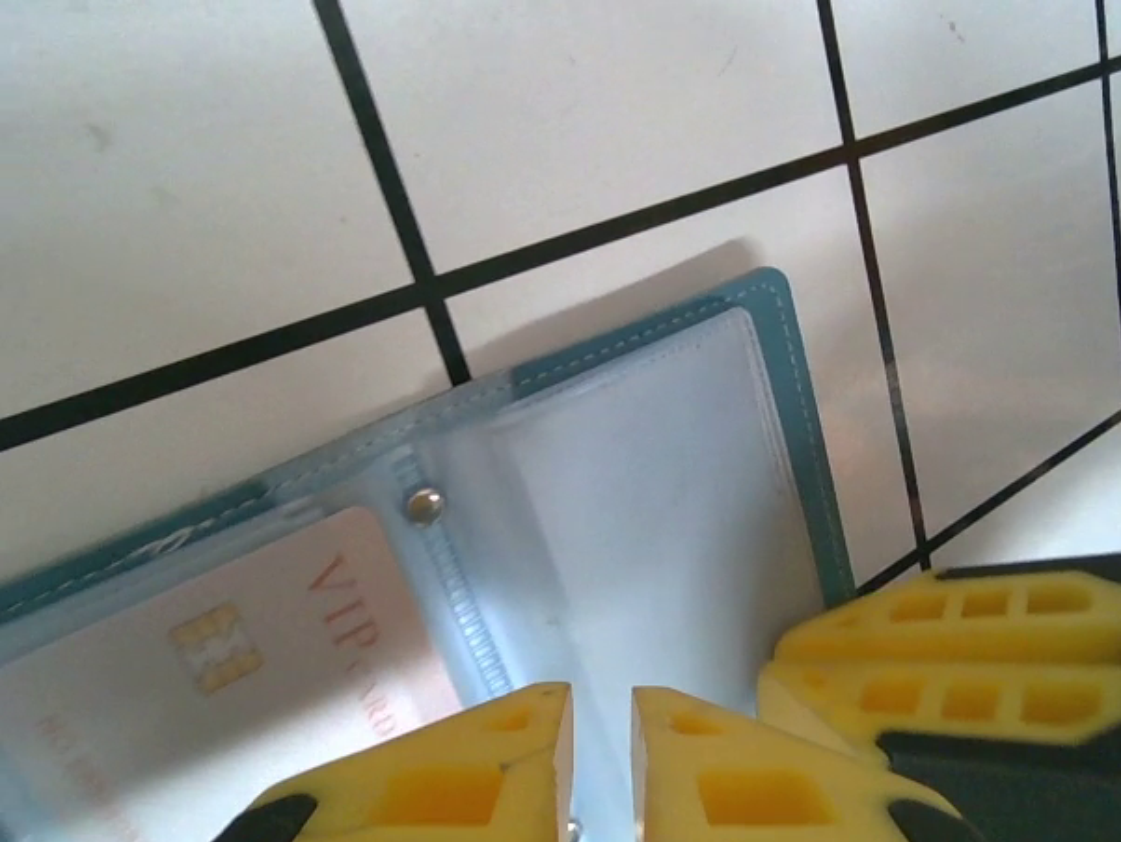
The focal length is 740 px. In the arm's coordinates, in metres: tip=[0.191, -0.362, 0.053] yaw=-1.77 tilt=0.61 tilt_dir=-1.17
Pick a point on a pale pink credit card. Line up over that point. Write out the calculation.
Pale pink credit card: pixel (205, 690)
Spot straight below the gripper: (489, 625)
Gap right in the image ~ -0.043 m
Gap up in the image ~ -0.003 m
Image right, in the arm's axes = (cos(yaw), sin(yaw)) = (cos(-1.77), sin(-1.77)) = (-0.198, -0.980)
Image up, in the arm's axes = (-sin(yaw), cos(yaw)) = (0.980, -0.198)
Move = gap right * image right + gap up * image up = -0.043 * (-0.198, -0.980) + (-0.003) * (0.980, -0.198) = (0.006, 0.043) m
Target = tip + move = (0.191, -0.362) + (0.006, 0.043) = (0.197, -0.319) m
Length of the move = sqrt(0.006**2 + 0.043**2) = 0.043 m
Already lined up (within 0.02 m)? 0.043 >= 0.02, so no
